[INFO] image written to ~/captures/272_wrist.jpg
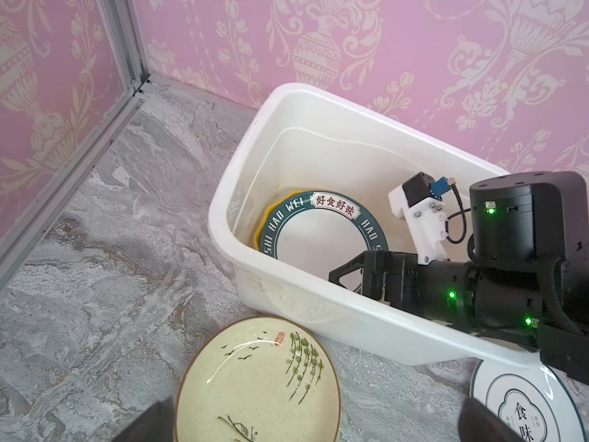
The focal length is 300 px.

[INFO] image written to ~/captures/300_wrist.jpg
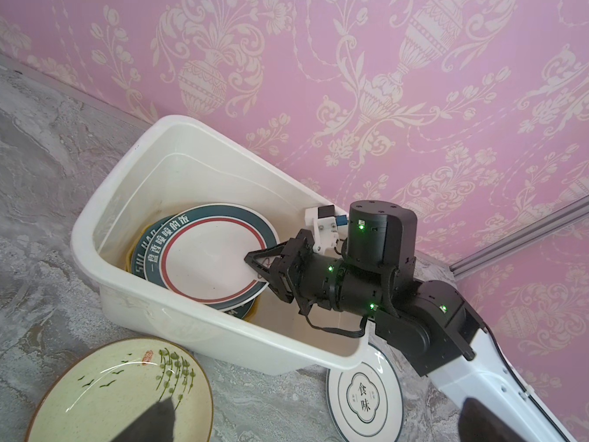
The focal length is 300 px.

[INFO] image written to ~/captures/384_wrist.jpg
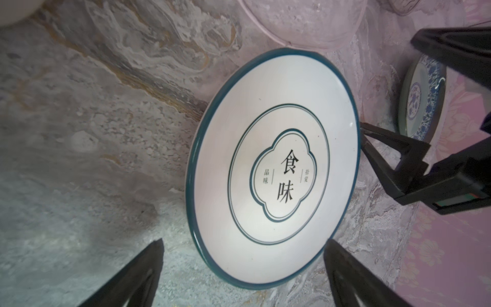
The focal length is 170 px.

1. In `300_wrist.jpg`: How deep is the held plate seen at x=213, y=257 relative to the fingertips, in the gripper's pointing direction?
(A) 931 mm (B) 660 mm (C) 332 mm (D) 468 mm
C
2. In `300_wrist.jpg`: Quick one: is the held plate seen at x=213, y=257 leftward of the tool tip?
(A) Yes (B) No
A
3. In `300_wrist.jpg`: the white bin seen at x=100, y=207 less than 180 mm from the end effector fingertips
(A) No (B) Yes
A
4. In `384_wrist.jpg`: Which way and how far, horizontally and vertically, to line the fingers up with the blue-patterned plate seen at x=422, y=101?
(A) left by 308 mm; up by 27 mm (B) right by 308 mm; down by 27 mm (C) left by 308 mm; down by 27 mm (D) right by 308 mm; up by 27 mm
D
